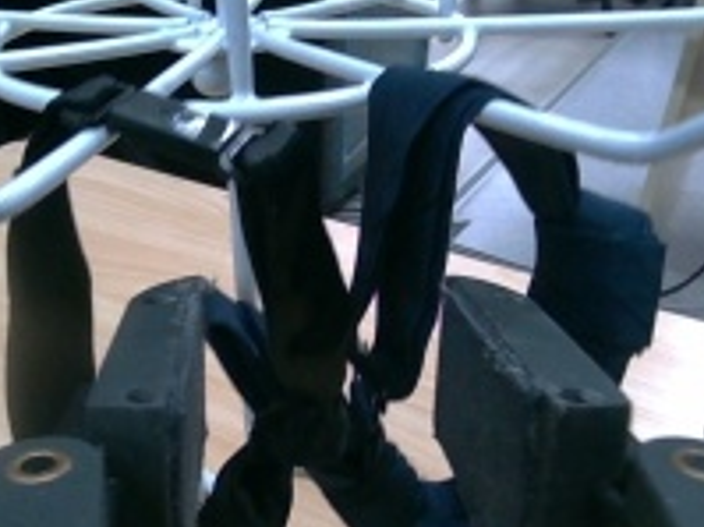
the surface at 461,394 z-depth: 3.8 in
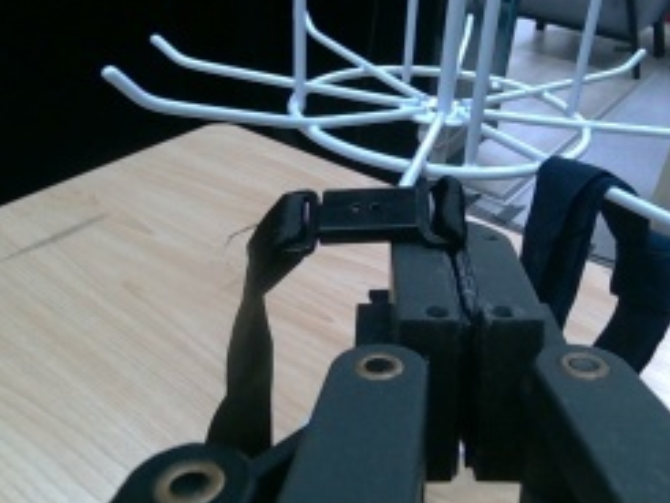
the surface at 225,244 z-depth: 19.1 in
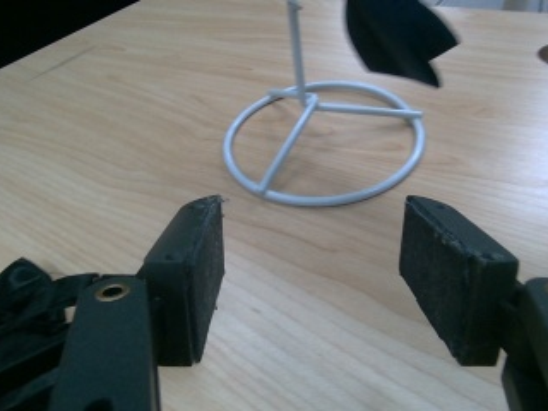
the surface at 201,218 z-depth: 3.4 in
